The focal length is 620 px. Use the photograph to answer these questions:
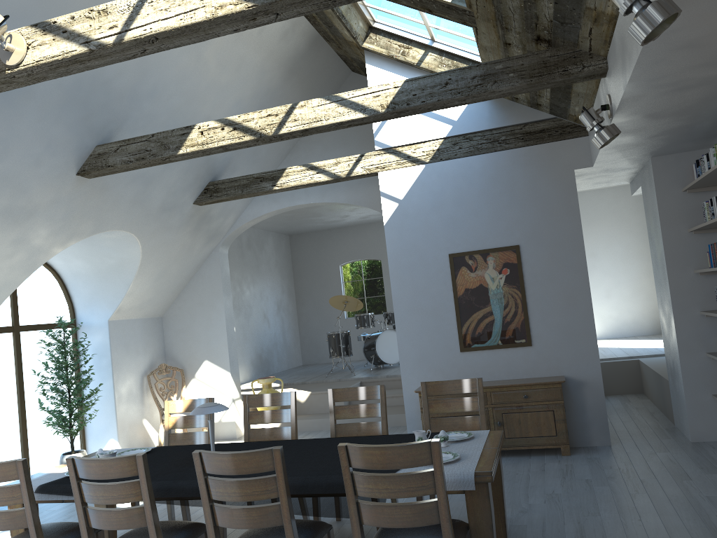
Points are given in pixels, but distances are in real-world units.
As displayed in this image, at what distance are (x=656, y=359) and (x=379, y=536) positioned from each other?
681 centimetres

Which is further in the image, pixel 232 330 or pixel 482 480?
pixel 232 330

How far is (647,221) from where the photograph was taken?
6.72m

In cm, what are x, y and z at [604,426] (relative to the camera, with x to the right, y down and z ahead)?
(244, 156, 614)

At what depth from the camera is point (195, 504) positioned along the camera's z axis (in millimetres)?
3456

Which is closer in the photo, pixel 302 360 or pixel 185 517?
pixel 185 517

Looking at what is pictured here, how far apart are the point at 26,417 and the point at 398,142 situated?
5.29 meters

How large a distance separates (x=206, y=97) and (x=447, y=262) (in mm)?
3028

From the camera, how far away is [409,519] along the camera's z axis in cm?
273

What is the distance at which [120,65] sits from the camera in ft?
17.0

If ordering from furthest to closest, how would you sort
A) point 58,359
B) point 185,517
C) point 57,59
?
point 58,359 → point 185,517 → point 57,59

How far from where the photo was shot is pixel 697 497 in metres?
4.46

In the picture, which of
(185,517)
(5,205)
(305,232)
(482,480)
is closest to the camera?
(482,480)

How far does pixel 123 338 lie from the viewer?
322 inches

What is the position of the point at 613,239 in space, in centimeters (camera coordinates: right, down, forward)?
(499, -57, 1217)

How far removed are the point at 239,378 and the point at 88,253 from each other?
2.75 meters

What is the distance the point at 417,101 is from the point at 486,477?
114 inches

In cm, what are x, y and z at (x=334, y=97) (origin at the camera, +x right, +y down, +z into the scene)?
(-19, -138, 497)

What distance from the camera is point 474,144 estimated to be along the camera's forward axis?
661cm

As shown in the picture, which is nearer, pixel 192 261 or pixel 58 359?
pixel 58 359

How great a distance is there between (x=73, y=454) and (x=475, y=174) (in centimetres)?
558

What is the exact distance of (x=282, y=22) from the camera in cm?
645

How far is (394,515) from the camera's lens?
2.74 m
